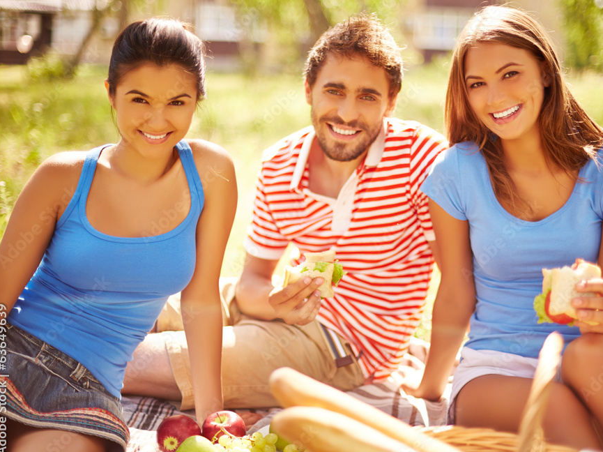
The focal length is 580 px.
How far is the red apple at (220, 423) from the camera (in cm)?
253.7
